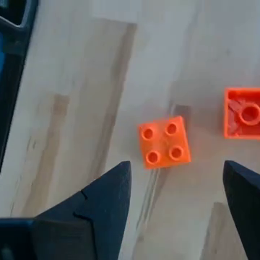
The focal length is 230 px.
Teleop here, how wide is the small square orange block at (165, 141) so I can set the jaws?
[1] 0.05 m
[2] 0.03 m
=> [2] 0.03 m
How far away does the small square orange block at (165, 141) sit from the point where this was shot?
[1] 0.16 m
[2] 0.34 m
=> [1] 0.16 m
